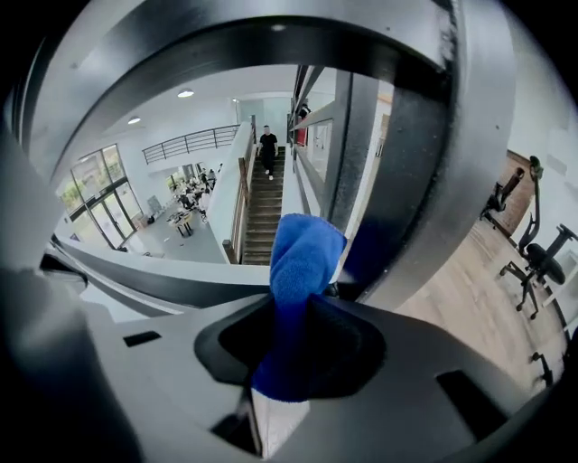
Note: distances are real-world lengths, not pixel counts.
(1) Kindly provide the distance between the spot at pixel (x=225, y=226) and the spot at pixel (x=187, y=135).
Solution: 5.39m.
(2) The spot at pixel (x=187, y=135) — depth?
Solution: 4.56m.
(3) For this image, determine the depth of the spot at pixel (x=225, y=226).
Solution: 2.97m.
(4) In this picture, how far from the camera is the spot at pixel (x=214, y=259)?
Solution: 4.07m.
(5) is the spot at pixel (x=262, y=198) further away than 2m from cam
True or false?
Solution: True.
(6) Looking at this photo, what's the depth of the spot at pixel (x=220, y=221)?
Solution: 2.75m.
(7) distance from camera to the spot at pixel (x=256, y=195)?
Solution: 4.43m.
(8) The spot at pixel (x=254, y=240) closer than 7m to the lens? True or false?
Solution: True.
